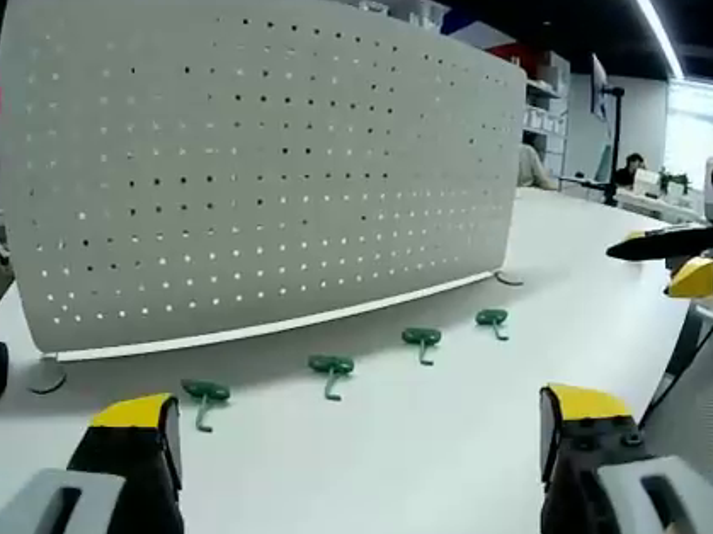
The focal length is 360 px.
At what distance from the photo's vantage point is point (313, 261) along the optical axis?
41.0 centimetres

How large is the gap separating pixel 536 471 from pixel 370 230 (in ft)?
1.063

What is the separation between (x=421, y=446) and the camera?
0.865ft

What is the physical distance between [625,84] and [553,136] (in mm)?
1959

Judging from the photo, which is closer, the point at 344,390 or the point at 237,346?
the point at 344,390

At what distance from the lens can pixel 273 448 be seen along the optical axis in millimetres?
252

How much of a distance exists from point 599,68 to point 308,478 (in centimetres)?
238.0

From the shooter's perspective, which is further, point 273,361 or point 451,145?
point 451,145

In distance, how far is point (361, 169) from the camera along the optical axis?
400 mm

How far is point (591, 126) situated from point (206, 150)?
5.697 m

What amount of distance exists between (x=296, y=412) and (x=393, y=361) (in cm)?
12.5

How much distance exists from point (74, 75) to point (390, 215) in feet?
1.275

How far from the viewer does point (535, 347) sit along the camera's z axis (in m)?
0.399

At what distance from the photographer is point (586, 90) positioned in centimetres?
415.9

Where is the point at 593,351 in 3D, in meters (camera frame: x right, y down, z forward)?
(0.304, 0.117, 0.385)

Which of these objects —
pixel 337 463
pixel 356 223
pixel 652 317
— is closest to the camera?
pixel 337 463

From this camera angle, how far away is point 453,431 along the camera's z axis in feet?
0.916

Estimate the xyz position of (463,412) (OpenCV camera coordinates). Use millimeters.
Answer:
(97, 135, 302)

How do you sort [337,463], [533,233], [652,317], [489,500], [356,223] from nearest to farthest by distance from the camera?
[489,500]
[337,463]
[356,223]
[652,317]
[533,233]

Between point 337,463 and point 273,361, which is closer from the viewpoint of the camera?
point 337,463

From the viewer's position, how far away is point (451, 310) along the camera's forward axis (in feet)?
1.616

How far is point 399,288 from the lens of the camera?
0.500 meters

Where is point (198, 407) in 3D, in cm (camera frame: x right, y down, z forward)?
(-13.8, 12.7, 28.0)
